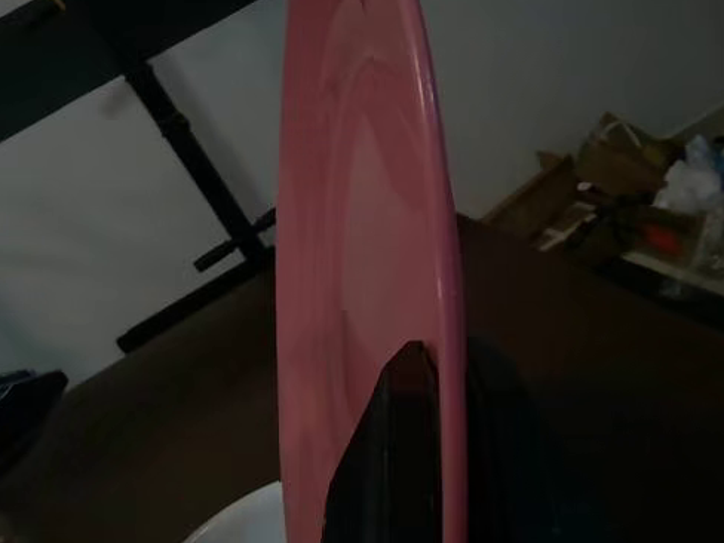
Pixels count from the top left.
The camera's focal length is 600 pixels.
- Report the depth value at the point at (218,525). Give it in centimetres. A rough figure will do. Don't use digits.
- Twenty-five centimetres
- From this vantage point, how far off is the pink plate (centimetres)? A rough figure will do. Don't use digits. Don't guess: give N/A if it isn't shown.
- Sixteen centimetres
